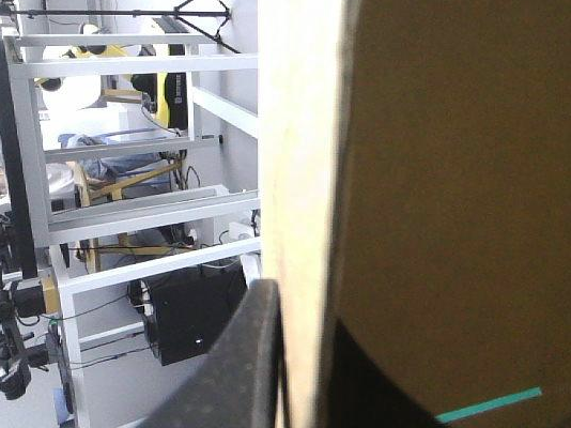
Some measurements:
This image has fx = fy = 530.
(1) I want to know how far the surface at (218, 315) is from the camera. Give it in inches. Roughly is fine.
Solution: 109 in.
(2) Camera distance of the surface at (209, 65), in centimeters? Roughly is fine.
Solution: 240 cm.
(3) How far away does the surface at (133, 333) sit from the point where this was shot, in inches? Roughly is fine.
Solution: 125 in.
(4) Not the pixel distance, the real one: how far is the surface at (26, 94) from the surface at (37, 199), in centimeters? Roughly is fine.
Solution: 43 cm.
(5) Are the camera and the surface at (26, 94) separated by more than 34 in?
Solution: Yes.
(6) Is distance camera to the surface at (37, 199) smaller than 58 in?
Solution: No.
